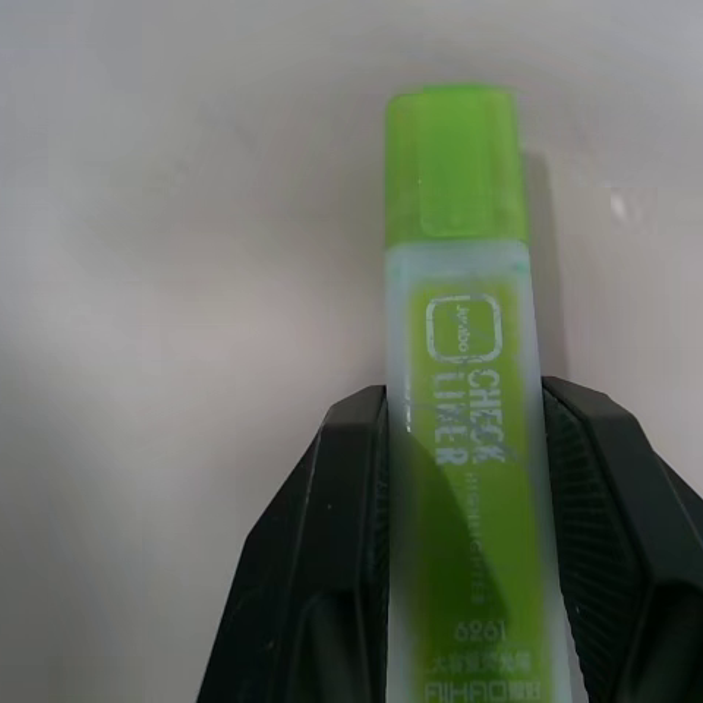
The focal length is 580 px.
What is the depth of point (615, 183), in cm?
11.1
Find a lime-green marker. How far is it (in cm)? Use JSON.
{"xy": [476, 621], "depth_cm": 7.5}
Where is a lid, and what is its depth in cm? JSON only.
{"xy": [454, 186], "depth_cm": 9.0}
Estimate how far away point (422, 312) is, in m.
0.09
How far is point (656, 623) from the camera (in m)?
0.06
